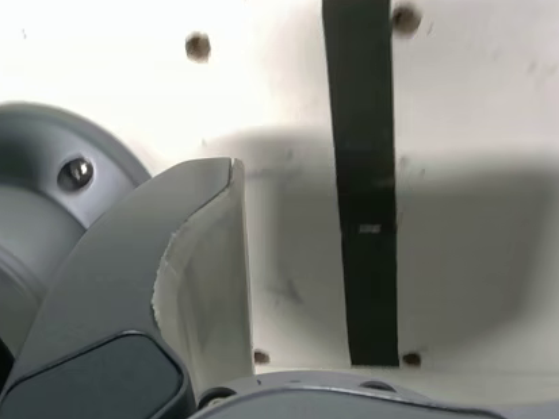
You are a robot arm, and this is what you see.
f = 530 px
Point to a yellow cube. Not in view.
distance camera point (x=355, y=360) Approximately 8.9 inches.
